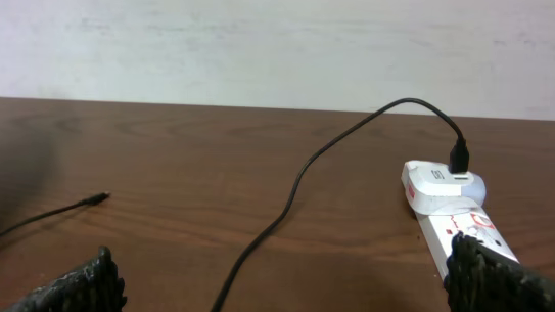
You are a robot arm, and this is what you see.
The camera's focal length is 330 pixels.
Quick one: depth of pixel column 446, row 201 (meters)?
That's 0.319 m.
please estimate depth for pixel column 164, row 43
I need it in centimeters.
It's roughly 58.4 cm from the lens.
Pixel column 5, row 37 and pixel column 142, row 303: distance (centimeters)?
Around 62.2 cm, point to point.
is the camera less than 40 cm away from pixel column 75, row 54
nope
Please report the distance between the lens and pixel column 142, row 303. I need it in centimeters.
Roughly 27.2 cm from the viewpoint.
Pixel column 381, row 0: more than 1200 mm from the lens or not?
nope
